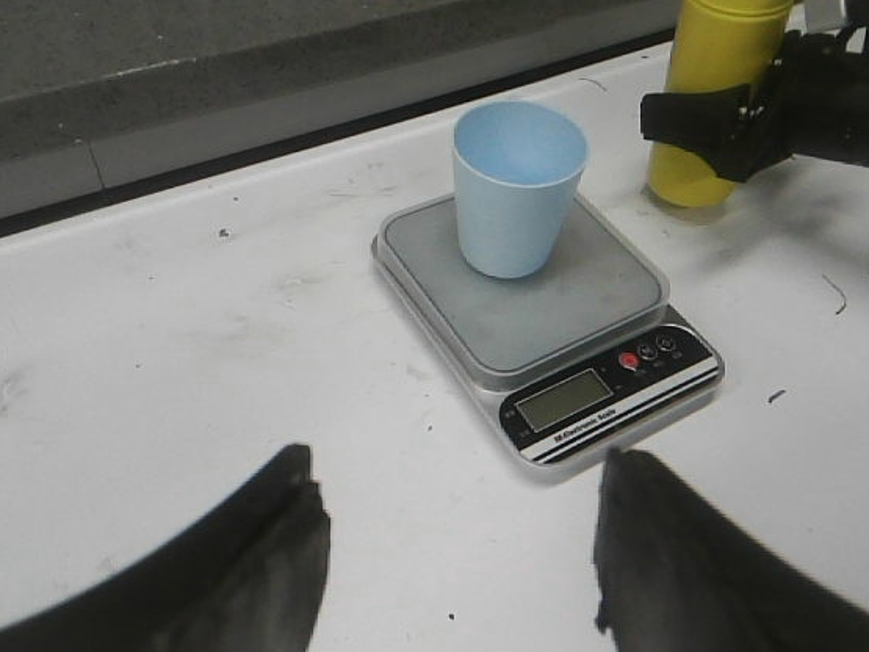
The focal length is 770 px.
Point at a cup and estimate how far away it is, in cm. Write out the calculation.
Position in the image: (522, 151)
Edges: (519, 101), (519, 276)
Size in the image = 276 - 101 = 175 px
True size ≈ 10.0 cm
Depth = focal length * true size / size in the image = 770 * 10.0 / 175 = 44.0 cm
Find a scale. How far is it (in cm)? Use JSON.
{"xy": [576, 359], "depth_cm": 44.4}
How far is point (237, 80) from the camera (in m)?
0.52
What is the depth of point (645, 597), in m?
0.10
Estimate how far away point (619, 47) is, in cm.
71.8
